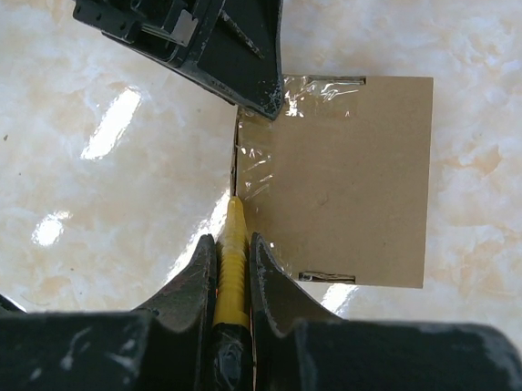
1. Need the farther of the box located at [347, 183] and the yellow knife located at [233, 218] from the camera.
The box.
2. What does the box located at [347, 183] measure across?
0.102 metres.
